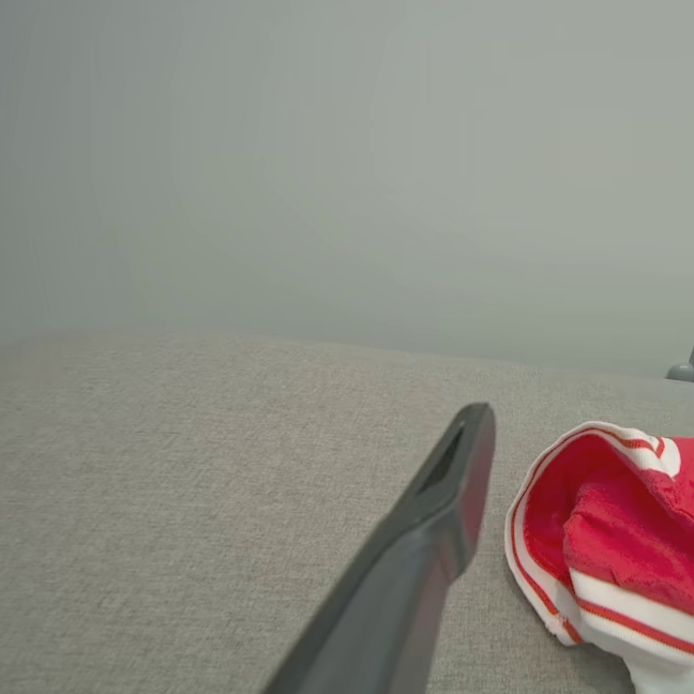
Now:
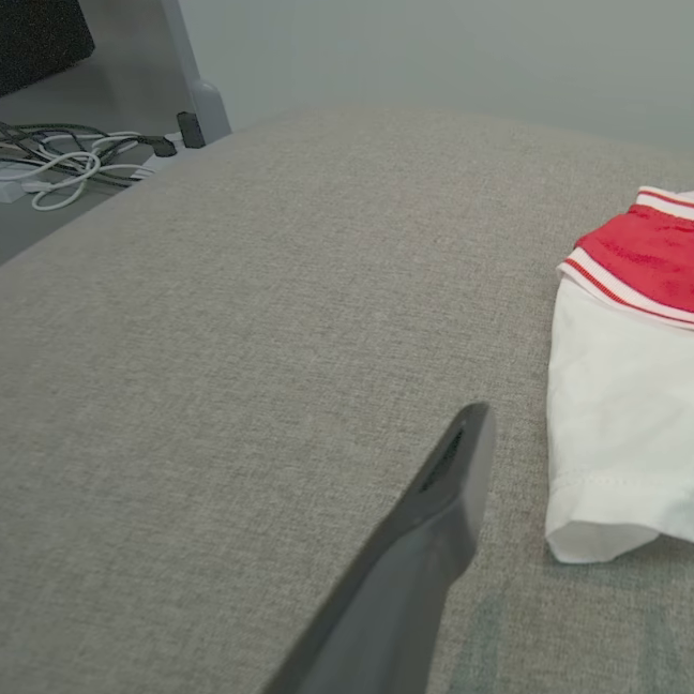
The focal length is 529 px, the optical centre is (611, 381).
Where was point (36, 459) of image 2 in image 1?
out of view
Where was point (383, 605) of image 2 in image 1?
on the gripper
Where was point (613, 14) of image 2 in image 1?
[406, 205]
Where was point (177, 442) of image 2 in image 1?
out of view
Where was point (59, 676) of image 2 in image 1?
out of view
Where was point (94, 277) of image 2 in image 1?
out of view
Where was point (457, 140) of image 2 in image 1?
[181, 405]
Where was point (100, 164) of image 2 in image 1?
out of view
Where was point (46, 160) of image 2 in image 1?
out of view
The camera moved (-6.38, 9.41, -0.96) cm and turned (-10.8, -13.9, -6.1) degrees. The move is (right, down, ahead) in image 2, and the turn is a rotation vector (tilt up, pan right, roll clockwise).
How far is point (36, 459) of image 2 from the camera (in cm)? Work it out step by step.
Match in image 1: out of view, so can't triangulate
Depth by eye ≈ 15.7 cm
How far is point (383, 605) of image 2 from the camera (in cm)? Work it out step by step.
Match in image 1: it moves with the camera, so can't triangulate
Depth by eye ≈ 6.5 cm
